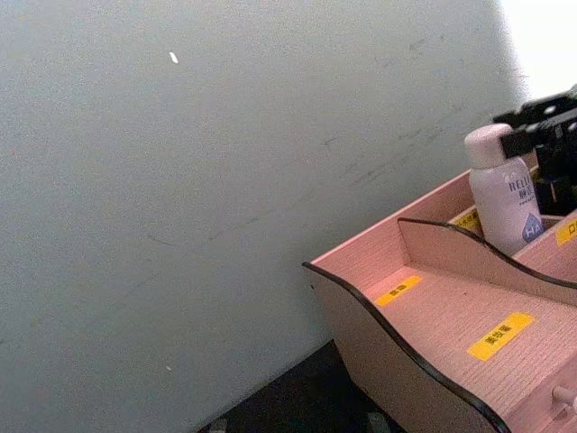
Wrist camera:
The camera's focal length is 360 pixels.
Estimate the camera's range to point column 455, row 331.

Roughly 0.270 m.

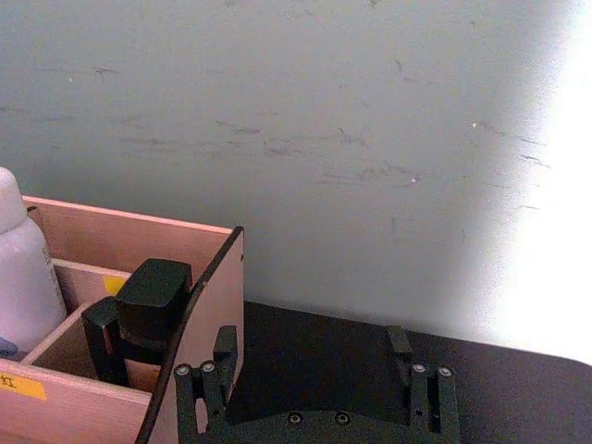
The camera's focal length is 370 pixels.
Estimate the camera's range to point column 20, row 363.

Roughly 0.184 m.

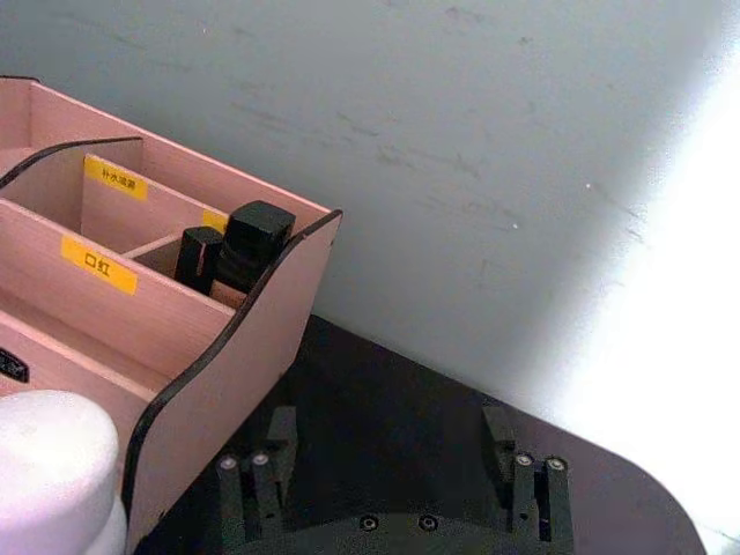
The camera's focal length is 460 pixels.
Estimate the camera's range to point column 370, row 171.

Roughly 0.401 m.

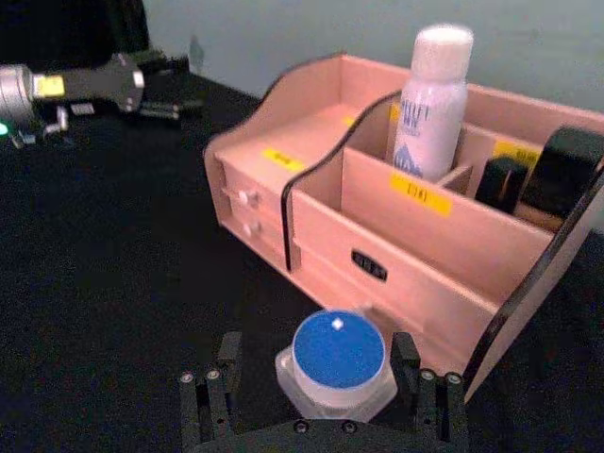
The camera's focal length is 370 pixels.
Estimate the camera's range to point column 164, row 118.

Roughly 0.354 m.

